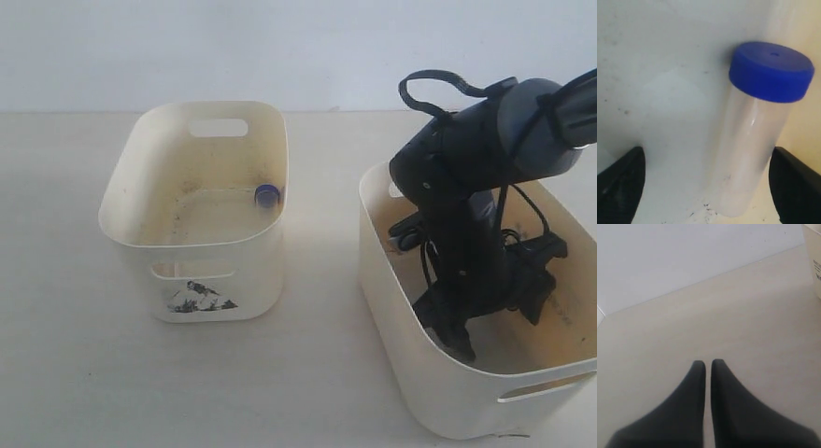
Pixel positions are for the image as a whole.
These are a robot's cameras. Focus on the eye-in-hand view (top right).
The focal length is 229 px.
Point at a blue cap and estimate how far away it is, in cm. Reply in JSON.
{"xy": [771, 70], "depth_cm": 8.4}
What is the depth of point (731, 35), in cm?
9.1
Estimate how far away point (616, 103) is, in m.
0.091
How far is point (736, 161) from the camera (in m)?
0.119
